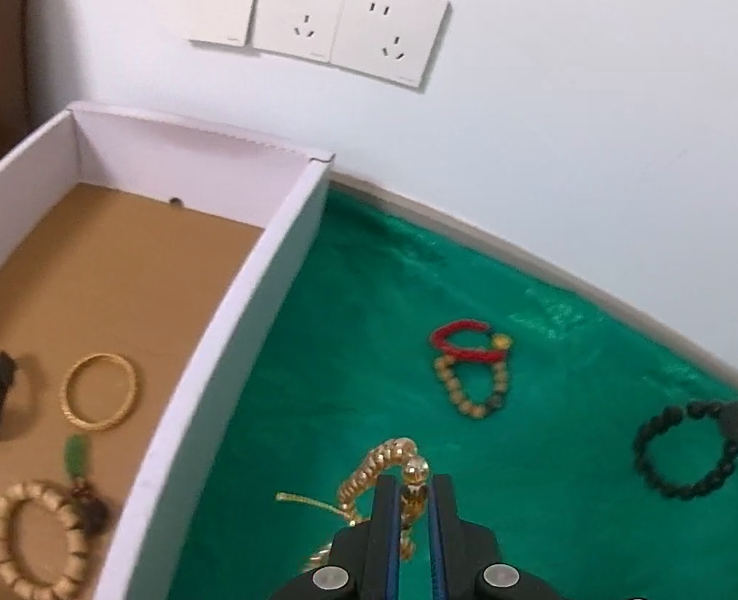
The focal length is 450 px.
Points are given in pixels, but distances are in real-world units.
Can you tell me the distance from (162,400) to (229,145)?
0.755ft

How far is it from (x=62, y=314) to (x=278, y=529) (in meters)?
0.267

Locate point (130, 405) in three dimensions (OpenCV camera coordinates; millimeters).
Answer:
(-183, 73, 302)

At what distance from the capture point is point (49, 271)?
1.184 ft

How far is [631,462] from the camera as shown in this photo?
374 mm

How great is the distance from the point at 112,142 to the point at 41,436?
301 millimetres

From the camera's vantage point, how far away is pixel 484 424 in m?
0.367

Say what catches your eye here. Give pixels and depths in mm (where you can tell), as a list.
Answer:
- gold chain necklace [374, 475]
- tan bead bracelet [476, 395]
- green cloth [560, 416]: 390 mm
- gold bangle [99, 392]
- dark ring [683, 453]
- pale bead bracelet [38, 544]

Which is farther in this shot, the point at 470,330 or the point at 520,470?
the point at 470,330

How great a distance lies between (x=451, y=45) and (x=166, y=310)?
1.083 feet

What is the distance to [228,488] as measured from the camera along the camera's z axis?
11.25 inches

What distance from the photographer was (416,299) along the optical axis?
1.439 ft

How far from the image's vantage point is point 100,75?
1.422 ft

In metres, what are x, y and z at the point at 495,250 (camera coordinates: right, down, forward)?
(0.130, -0.053, 0.455)

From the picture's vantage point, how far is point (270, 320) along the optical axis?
37.2cm

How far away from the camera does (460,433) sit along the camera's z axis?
356 mm

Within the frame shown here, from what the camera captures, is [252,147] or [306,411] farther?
[252,147]

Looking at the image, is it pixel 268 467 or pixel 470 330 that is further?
pixel 470 330
